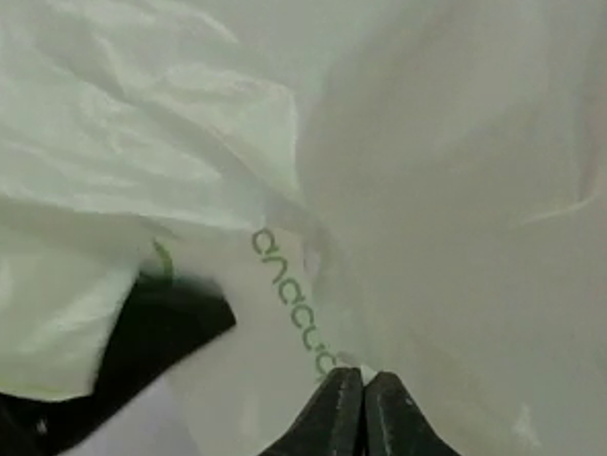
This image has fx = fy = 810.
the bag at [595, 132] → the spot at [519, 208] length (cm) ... 5
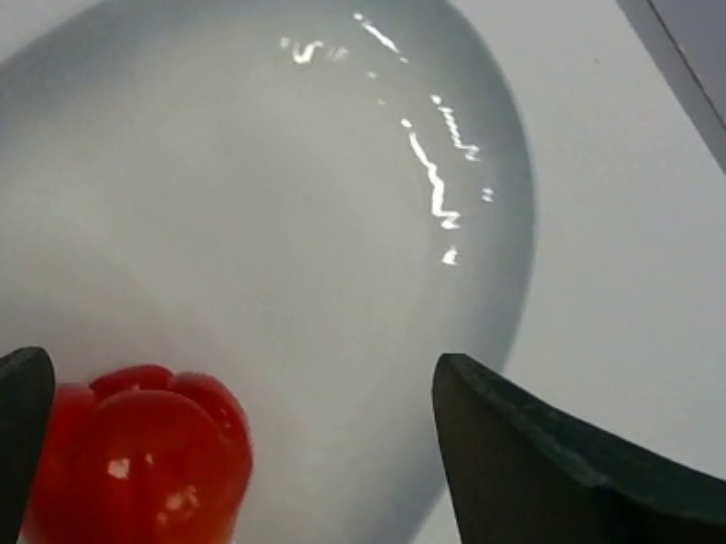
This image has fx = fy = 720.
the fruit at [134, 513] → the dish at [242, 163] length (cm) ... 12
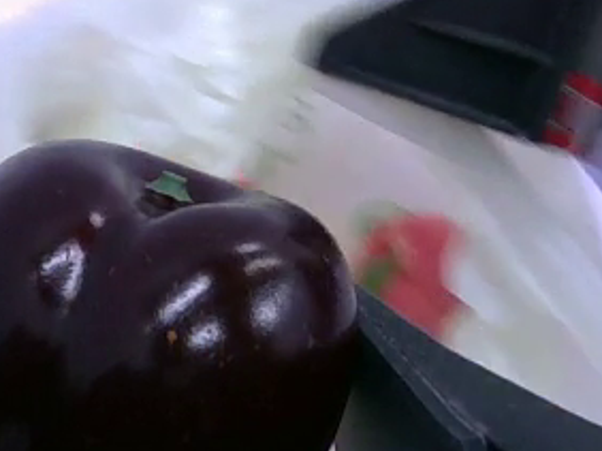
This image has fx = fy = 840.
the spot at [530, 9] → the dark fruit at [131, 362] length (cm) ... 18
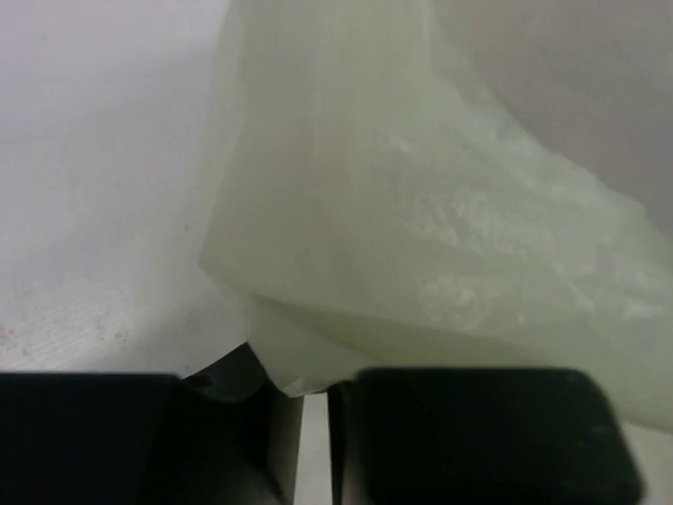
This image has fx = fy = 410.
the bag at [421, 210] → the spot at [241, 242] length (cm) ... 12
